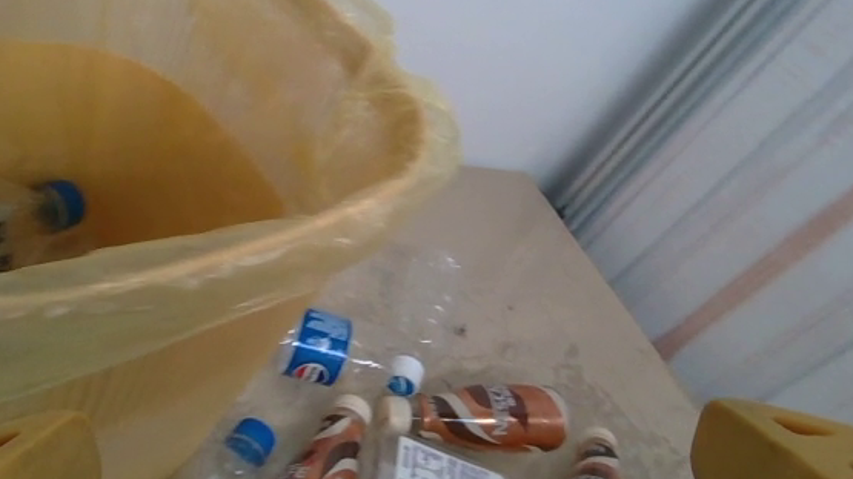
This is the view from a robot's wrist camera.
Query: The blue cap at (252, 439) would vanish from the frame earliest under a pan in which direction, right or left?
Result: Right.
Query: Does the blue cap at (252, 439) come after or before the image centre in a left-to-right scan?
Result: Before.
